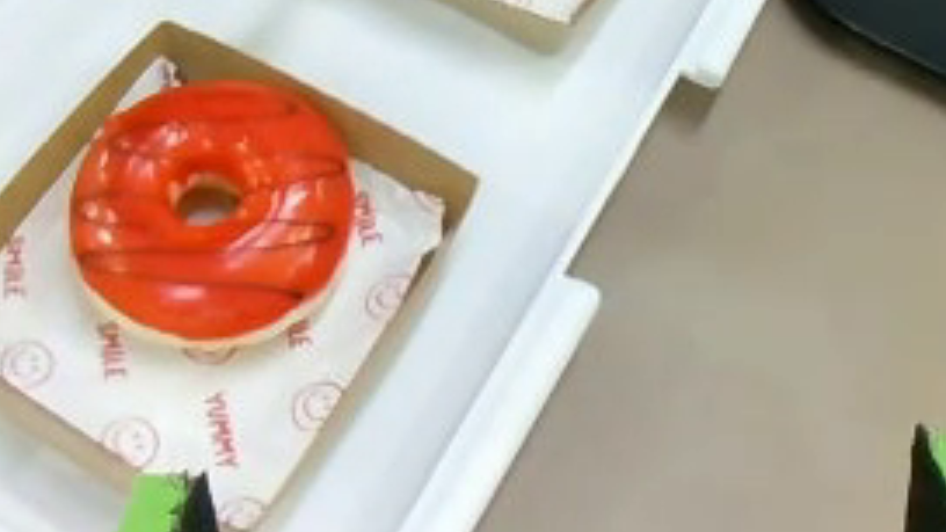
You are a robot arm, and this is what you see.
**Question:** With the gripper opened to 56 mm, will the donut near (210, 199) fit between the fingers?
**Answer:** Nope.

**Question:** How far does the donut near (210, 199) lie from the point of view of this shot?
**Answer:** About 40.0 cm from the camera.

